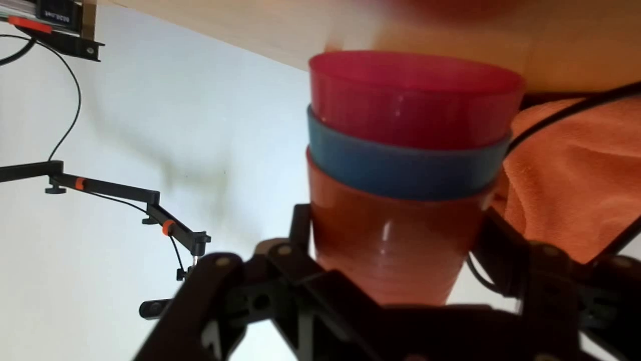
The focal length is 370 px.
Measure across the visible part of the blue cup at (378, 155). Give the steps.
Physical span ≈ 6.3 cm
Opposite edges: (309, 146), (497, 172)
Apparent span = √((497 - 309)² + (172 - 146)²) = 190 px
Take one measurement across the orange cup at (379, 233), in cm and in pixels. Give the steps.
Physical span ≈ 5.9 cm
Opposite edges: (312, 218), (467, 253)
Apparent span = √((467 - 312)² + (253 - 218)²) = 159 px
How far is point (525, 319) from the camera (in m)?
0.080
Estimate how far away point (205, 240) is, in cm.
66.4
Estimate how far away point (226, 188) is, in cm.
82.7
